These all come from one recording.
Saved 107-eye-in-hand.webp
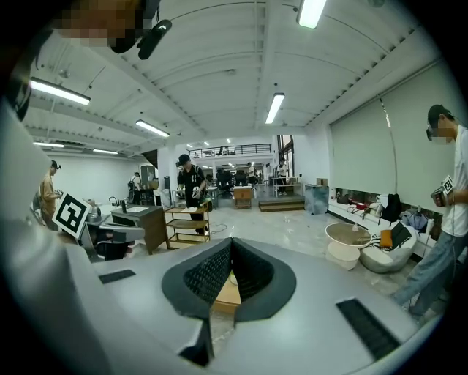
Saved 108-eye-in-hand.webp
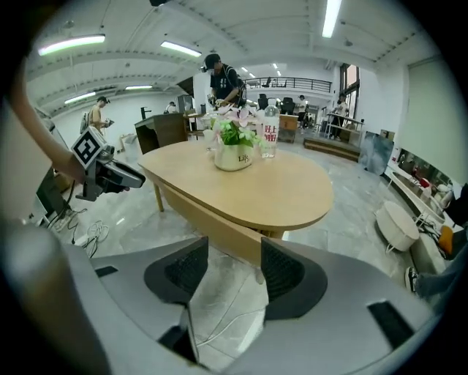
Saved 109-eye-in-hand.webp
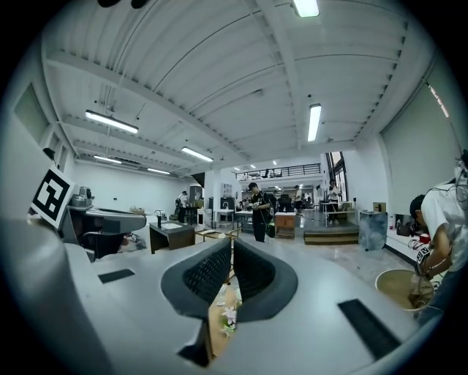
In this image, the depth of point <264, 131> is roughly 2.36m.
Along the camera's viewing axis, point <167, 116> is 1.77m out.
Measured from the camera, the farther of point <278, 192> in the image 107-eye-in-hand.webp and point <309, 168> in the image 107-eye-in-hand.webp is point <278, 192> in the image 107-eye-in-hand.webp.
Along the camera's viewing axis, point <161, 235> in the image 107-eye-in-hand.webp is 1.38m out.
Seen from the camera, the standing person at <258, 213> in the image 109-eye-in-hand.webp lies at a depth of 2.03m.
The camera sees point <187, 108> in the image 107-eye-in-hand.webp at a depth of 2.11m.
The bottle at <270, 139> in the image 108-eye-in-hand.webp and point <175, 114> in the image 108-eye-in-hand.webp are 1.38m apart.
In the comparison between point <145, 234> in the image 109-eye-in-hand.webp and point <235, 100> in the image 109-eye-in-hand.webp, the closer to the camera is point <235, 100> in the image 109-eye-in-hand.webp.
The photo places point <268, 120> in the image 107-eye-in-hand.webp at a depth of 2.33m.
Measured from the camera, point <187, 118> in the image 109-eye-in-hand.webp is 1.77m away.
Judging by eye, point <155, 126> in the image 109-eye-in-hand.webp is 2.01m from the camera.
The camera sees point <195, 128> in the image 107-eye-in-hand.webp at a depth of 2.89m.
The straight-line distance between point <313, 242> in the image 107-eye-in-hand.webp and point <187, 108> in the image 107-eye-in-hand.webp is 3.65m.
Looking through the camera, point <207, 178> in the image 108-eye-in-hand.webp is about 0.30m away.
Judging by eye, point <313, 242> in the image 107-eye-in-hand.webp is 1.45m from the camera.
